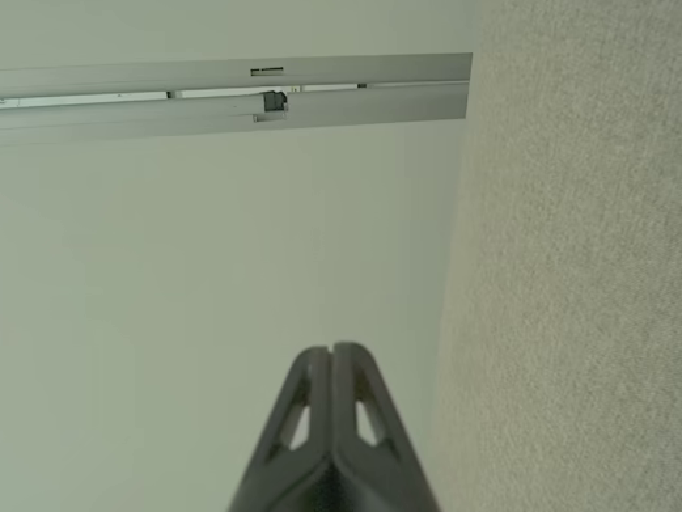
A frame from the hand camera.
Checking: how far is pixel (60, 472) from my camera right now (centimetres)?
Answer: 96.4 centimetres.
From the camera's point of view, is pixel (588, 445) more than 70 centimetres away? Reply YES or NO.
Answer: NO.
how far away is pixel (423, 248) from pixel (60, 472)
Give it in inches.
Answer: 25.9 inches.
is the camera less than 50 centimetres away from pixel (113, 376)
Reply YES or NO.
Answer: NO.
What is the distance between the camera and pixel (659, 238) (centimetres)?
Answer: 21.9 centimetres.
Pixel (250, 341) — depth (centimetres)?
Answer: 87.5 centimetres.
